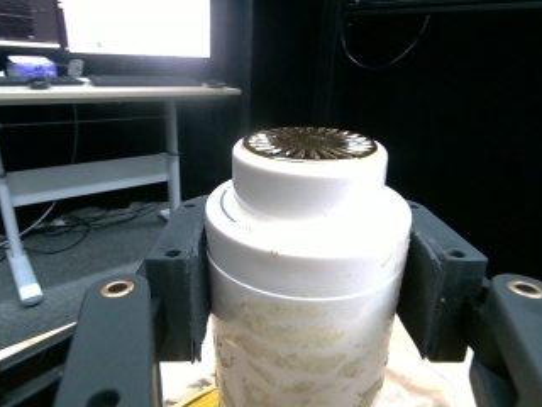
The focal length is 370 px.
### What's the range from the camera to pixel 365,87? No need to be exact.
4 ft

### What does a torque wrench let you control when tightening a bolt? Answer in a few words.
The tightening torque applied

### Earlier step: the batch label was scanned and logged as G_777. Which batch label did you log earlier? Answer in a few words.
G_777

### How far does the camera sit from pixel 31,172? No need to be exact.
5 ft

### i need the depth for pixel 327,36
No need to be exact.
4 ft

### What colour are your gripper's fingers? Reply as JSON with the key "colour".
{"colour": "dark grey"}

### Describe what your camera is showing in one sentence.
A two-fingered gripper is around a container with a shiny patterned top, with a desk, a bright monitor and some cables on the floor in the background.

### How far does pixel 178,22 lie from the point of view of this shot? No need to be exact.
5 ft

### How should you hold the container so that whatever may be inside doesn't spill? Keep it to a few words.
Upright, with a steady grip

